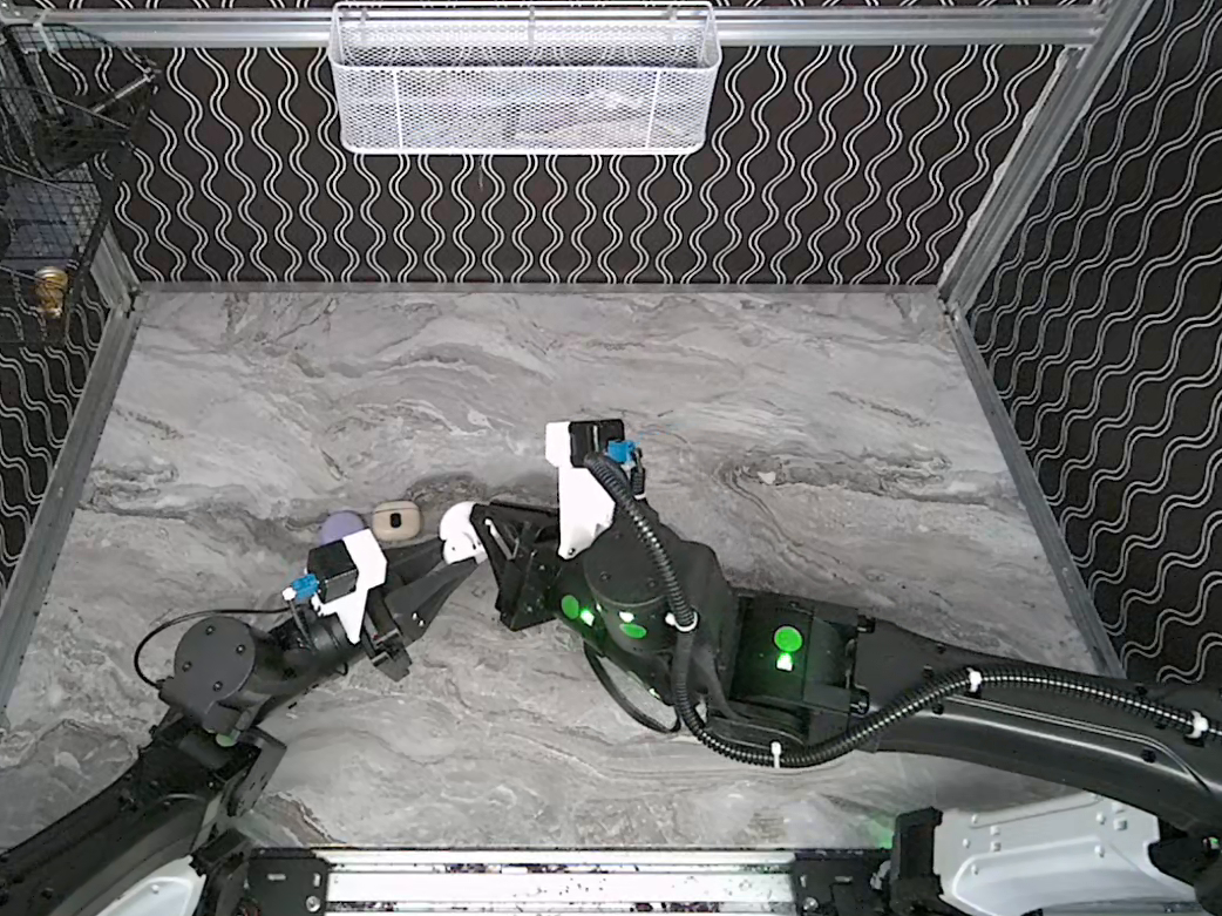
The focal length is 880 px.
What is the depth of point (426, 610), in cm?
68.9
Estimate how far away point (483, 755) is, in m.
0.842
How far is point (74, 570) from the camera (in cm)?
96.7
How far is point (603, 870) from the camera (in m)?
0.787
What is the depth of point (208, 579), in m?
0.955
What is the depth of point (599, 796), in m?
0.818
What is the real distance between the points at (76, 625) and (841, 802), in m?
0.784
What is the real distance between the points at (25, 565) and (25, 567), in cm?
0.1
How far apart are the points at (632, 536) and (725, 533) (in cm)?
53.7
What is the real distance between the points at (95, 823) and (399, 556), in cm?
25.9
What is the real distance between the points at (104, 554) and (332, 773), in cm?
36.5
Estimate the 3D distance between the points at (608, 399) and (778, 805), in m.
0.493
